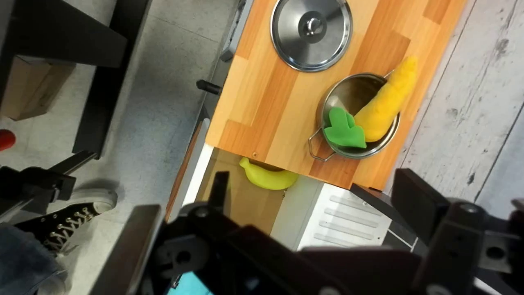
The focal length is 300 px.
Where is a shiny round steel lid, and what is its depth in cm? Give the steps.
Location: (312, 23)
Edges: (271, 35), (350, 35)
Size in the image = 350 − 271 = 79 px
True size ≈ 10.0 cm
Depth = focal length × true size ÷ size in the image = 300 × 10.0 ÷ 79 = 38.0 cm
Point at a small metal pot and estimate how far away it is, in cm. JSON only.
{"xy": [353, 91], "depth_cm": 38.3}
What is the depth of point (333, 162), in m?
0.403
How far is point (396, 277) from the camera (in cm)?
8.4
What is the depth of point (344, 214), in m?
0.428
